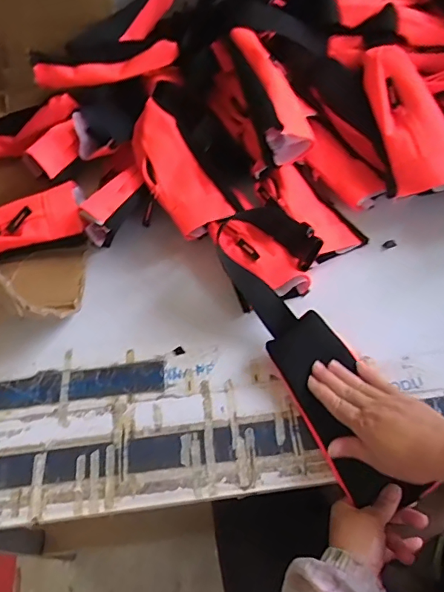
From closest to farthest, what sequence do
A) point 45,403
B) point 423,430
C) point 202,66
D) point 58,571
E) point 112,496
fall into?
point 423,430
point 112,496
point 45,403
point 202,66
point 58,571

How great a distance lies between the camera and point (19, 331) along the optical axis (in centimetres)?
63.1

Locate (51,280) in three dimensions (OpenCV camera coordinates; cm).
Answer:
(-23.3, -2.1, 64.8)

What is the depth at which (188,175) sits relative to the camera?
0.63 metres

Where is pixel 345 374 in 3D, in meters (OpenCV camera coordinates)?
(0.138, 0.087, 0.522)

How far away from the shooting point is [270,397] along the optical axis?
55.5cm

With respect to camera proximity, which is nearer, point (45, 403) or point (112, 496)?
point (112, 496)

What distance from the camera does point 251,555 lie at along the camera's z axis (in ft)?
1.88

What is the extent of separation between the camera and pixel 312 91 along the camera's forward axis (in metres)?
0.68

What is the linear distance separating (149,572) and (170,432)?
31.17 inches

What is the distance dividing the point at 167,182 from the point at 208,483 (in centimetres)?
37.8

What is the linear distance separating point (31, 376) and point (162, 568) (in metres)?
0.78

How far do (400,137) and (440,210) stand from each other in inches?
4.39

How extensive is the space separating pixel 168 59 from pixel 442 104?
398 mm

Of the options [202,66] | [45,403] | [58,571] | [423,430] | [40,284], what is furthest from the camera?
[58,571]

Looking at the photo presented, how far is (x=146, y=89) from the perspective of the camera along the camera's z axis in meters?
0.71

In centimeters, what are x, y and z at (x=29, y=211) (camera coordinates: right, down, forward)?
(-26.3, -11.5, 64.6)

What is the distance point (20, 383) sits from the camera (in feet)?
1.96

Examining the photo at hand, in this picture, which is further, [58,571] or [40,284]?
[58,571]

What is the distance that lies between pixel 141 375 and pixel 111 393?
0.138 feet

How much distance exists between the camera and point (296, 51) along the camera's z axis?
0.66 m

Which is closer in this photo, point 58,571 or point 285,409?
point 285,409

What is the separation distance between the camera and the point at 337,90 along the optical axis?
67.2cm
